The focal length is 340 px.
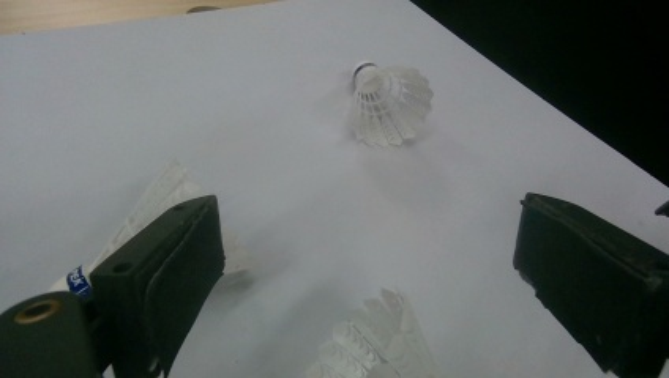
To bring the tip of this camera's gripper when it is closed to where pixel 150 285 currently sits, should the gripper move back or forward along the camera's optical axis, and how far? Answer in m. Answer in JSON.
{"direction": "back", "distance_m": 0.051}

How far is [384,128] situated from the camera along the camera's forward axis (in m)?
0.279

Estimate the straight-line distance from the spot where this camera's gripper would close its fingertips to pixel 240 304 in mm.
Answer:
97

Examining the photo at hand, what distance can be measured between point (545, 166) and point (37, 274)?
365 millimetres

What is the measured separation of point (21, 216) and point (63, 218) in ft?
0.060

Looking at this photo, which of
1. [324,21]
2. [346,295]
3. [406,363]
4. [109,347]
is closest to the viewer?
[109,347]

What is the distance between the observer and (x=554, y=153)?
32.3cm

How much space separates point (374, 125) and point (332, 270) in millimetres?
134

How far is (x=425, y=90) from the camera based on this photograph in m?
0.252

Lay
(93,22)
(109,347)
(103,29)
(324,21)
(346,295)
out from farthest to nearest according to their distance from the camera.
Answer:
(324,21) → (93,22) → (103,29) → (346,295) → (109,347)

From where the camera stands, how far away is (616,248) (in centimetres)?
6.3

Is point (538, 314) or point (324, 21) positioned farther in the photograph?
point (324, 21)

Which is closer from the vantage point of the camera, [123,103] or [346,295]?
[346,295]

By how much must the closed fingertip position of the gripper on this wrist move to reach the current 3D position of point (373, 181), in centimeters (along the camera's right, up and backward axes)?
(1.8, 1.3, -13.1)

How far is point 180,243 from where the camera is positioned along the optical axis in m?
0.073

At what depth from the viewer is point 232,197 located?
0.208m

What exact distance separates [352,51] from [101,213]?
262 millimetres

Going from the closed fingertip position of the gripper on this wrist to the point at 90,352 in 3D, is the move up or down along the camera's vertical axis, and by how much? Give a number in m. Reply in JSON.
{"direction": "down", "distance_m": 0.018}

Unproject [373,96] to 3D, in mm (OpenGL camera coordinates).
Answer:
(32, 78, -289)

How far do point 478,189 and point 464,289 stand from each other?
8.9 cm

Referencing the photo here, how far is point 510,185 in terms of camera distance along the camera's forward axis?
0.916ft

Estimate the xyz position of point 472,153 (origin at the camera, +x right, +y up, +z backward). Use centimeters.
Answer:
(11.7, 3.1, -29.1)

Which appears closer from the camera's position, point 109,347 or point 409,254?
point 109,347

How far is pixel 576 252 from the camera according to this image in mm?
70

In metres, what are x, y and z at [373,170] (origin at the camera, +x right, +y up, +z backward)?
(0.028, 0.013, -0.251)

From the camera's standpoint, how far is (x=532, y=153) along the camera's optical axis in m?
0.314

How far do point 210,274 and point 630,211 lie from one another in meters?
0.359
